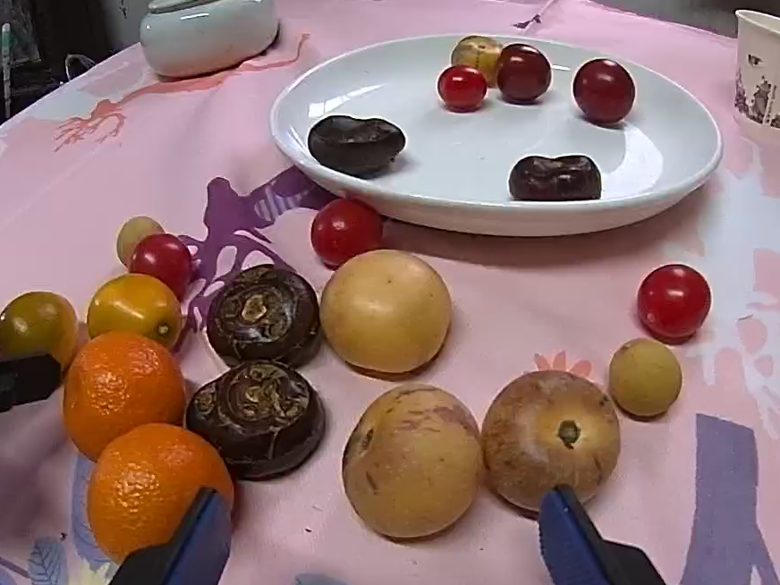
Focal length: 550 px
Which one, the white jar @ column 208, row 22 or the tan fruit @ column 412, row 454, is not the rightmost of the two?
The white jar
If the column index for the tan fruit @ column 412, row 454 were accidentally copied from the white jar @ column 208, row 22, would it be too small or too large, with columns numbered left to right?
Too small
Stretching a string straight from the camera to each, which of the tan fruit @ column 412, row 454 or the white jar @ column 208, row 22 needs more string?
The white jar
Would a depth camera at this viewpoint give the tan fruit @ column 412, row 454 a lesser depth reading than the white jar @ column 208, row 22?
Yes
